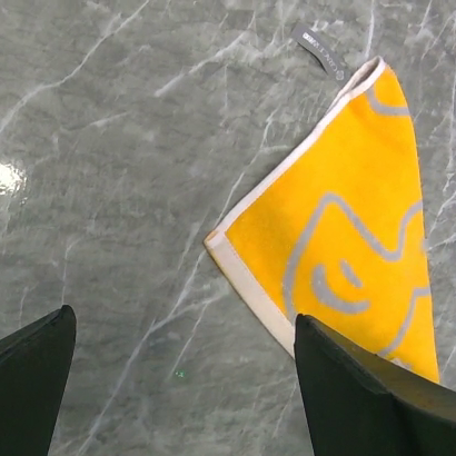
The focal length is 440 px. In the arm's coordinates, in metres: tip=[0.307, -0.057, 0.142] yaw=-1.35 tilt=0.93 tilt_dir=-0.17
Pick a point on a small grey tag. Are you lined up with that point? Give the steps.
Small grey tag: pixel (305, 36)
Where the gripper would land if lowered vertically: (95, 288)
Offset right in the picture ≈ 0.153 m
Offset up in the picture ≈ 0.182 m
Picture right, in the arm's axes = (cos(yaw), sin(yaw)) = (cos(-1.35), sin(-1.35)) = (0.219, -0.976)
Picture up, in the arm's axes = (-sin(yaw), cos(yaw)) = (0.976, 0.219)
Move = offset right × picture right + offset up × picture up = 0.153 × (0.219, -0.976) + 0.182 × (0.976, 0.219) = (0.211, -0.109) m
Target = tip + move = (0.307, -0.057) + (0.211, -0.109) = (0.518, -0.166) m
Length of the move = √(0.211² + (-0.109)²) = 0.237 m
Lined up (within 0.02 m)? 0.237 ≥ 0.02, so no
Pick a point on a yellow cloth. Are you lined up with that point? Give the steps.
Yellow cloth: pixel (325, 241)
Where the gripper would land if lowered vertically: (95, 288)
Offset right in the picture ≈ 0.162 m
Offset up in the picture ≈ 0.030 m
Picture right, in the arm's axes = (cos(yaw), sin(yaw)) = (cos(-1.35), sin(-1.35)) = (0.219, -0.976)
Picture up, in the arm's axes = (-sin(yaw), cos(yaw)) = (0.976, 0.219)
Move = offset right × picture right + offset up × picture up = 0.162 × (0.219, -0.976) + 0.030 × (0.976, 0.219) = (0.065, -0.152) m
Target = tip + move = (0.307, -0.057) + (0.065, -0.152) = (0.372, -0.209) m
Length of the move = √(0.065² + (-0.152)²) = 0.165 m
Lined up (within 0.02 m)? 0.165 ≥ 0.02, so no
